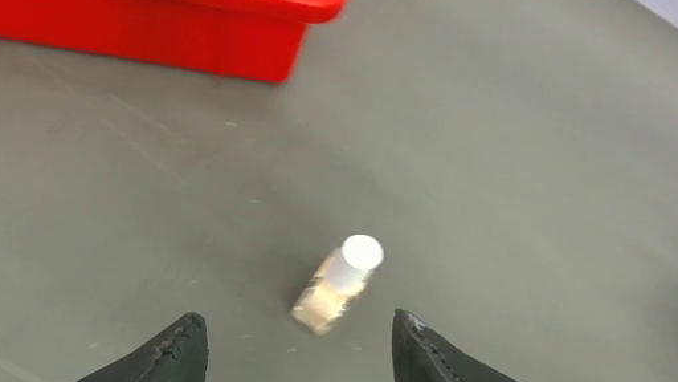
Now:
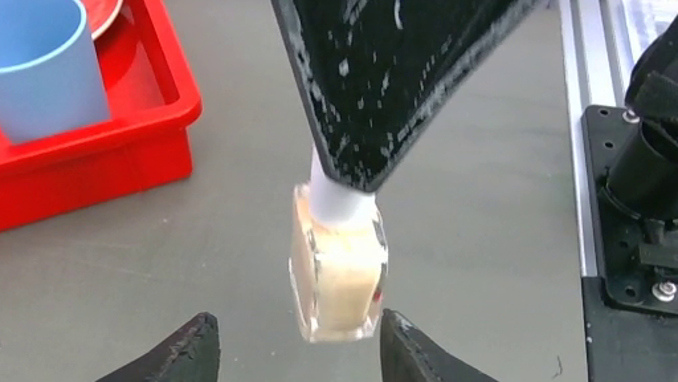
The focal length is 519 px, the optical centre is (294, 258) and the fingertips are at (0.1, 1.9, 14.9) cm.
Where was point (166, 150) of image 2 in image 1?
[270, 39]
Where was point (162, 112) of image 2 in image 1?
out of view
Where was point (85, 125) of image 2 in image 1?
out of view
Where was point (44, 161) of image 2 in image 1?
out of view
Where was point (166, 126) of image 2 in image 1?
[286, 10]
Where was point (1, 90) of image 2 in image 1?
out of view
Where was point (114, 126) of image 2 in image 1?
out of view
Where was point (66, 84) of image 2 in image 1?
out of view
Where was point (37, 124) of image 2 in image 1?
out of view
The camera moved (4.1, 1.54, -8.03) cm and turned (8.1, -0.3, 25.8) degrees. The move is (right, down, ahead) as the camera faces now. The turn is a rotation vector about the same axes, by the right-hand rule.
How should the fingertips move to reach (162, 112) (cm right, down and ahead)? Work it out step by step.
Match in image 1: out of view, so can't triangulate
Depth ≈ 34.3 cm
Right of the camera = (x - centre x) * depth / focal length = (162 - 294) * 34.3 / 519 = -8.7 cm
Down from the camera = (y - centre y) * depth / focal length = (112 - 258) * 34.3 / 519 = -9.6 cm
Offset = (right, down, depth) - fingertips = (-8.7, -9.6, 34.3) - (0.1, 1.9, 14.9) = (-8.8, -11.5, 19.4) cm
If I closed now, would that point be between the fingertips? no
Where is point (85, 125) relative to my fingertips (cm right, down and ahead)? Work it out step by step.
Match in image 1: out of view, so can't triangulate
Depth ≈ 34.9 cm
Right of the camera ≈ -14.2 cm
Down from the camera ≈ -9.0 cm
Offset = (right, down, depth) - fingertips = (-14.2, -9.0, 34.9) - (0.1, 1.9, 14.9) = (-14.3, -10.9, 20.0) cm
If I closed now, would that point be between the fingertips? no
